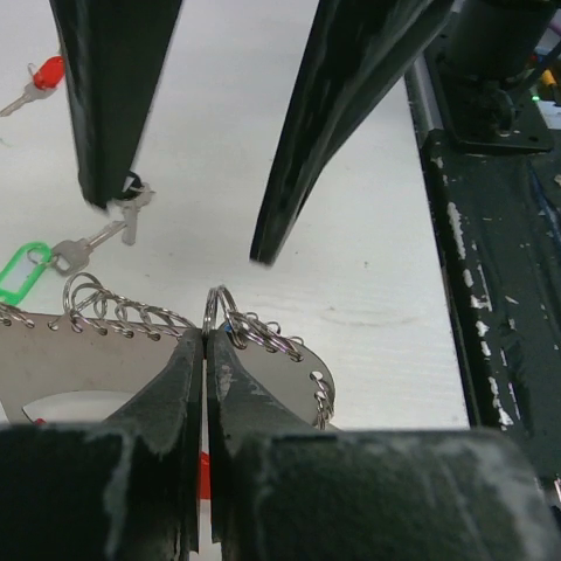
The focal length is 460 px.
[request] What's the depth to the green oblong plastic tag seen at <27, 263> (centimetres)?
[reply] 27.2 centimetres
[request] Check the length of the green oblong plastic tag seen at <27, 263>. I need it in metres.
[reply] 0.044 metres
